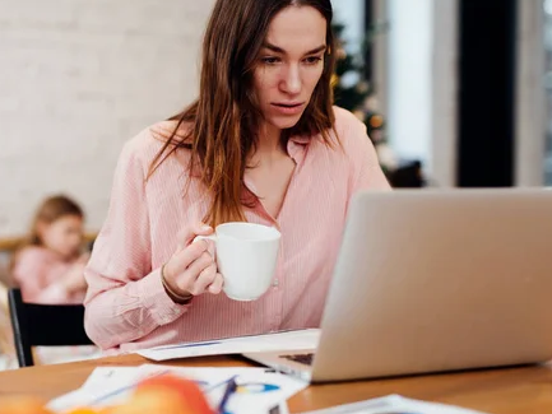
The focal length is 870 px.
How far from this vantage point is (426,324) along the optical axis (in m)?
0.93

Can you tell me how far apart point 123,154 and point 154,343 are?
0.33 m

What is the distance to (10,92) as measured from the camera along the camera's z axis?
3156 mm

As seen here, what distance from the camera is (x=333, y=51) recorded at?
1.57 metres

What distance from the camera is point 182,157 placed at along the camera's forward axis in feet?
4.78

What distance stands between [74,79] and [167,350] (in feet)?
7.94

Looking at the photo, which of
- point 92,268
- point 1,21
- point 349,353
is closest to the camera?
point 349,353

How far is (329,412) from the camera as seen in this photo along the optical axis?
0.76m

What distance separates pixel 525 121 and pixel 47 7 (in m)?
2.75

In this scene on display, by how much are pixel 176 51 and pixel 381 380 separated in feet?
9.20

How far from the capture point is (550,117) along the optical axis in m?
5.14

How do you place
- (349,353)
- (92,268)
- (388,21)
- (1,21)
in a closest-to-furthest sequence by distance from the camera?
(349,353) → (92,268) → (1,21) → (388,21)

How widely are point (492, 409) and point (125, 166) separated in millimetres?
802

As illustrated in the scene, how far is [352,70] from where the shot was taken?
384cm

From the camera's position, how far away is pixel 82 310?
4.68 ft

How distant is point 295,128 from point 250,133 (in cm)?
9

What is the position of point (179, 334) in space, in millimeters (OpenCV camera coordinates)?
(-155, 203, 1378)

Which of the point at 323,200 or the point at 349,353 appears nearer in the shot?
the point at 349,353

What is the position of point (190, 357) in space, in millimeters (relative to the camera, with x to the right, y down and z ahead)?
(-103, 181, 1041)

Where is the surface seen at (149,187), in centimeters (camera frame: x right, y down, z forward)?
(-21, -3, 143)

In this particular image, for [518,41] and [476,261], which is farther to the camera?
[518,41]

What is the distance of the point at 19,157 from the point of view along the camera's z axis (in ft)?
10.5

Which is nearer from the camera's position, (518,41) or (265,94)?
(265,94)
